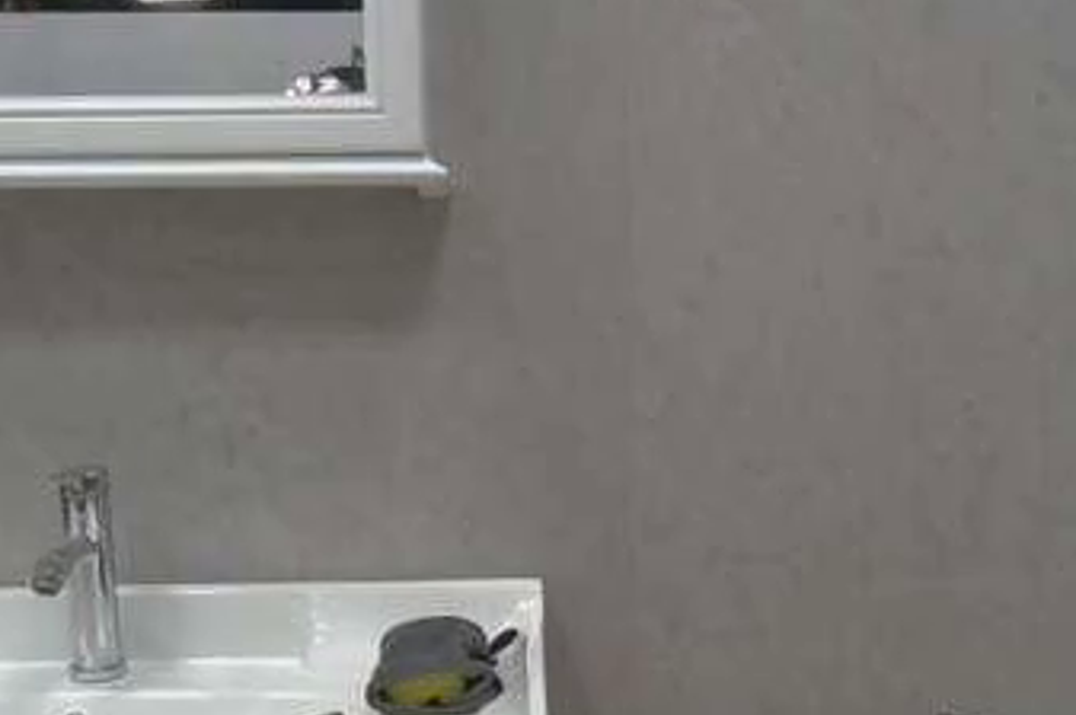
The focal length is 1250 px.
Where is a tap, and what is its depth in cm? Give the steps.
Location: (75, 563)
Endpoints: (64, 471), (83, 681)
Span in the image = √((83 − 64)² + (681 − 471)²) = 211 px
Real span ≈ 18.5 cm
Depth = focal length × real span / span in the image = 1250 × 18.5 / 211 = 109.6 cm
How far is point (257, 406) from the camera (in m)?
1.13
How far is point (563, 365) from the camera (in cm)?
112.4
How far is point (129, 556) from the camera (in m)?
1.15
